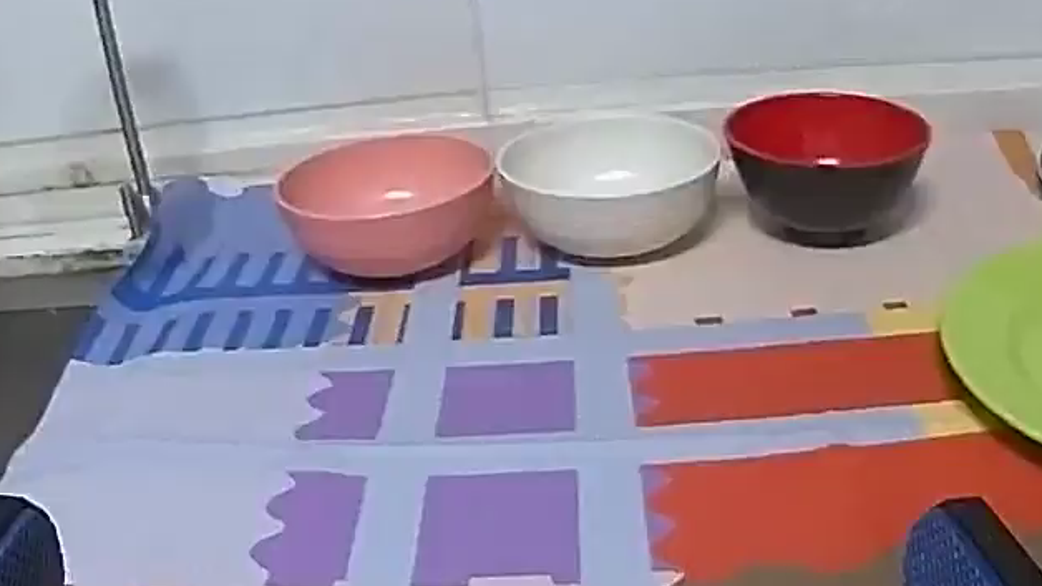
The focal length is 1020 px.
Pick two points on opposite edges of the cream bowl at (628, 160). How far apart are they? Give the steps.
Actual size ~ 11.4 cm
Edges: (501, 187), (714, 187)
Size in pixels = 714 - 501 = 213 px
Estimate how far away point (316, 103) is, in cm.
69.6
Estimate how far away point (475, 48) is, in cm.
67.7
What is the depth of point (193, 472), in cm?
42.3
